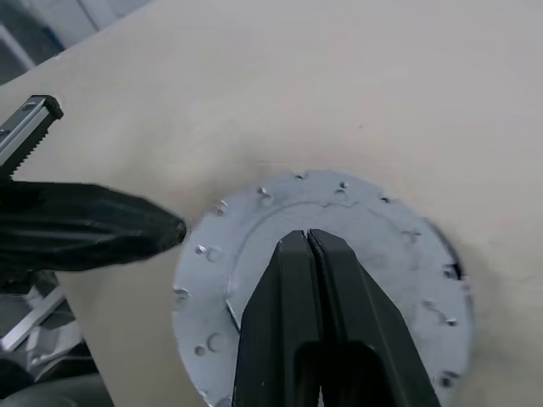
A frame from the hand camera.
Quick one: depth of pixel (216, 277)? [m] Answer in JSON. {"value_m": 0.108}
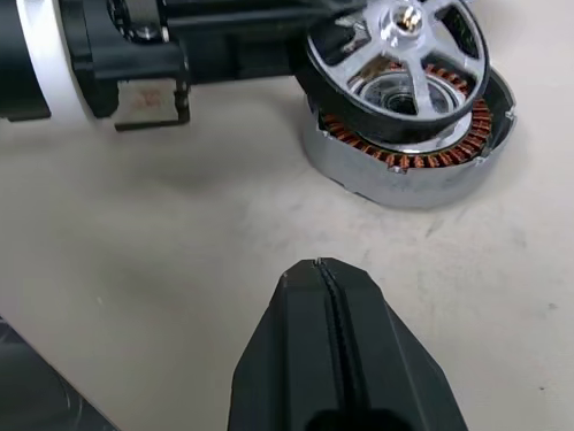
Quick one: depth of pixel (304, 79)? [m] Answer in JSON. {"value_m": 0.169}
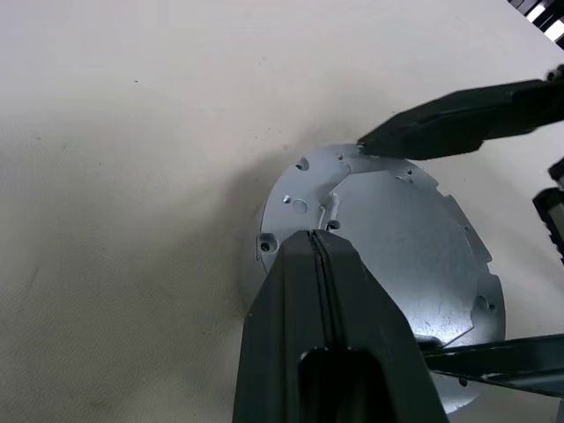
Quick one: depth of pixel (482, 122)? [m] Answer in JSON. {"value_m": 0.130}
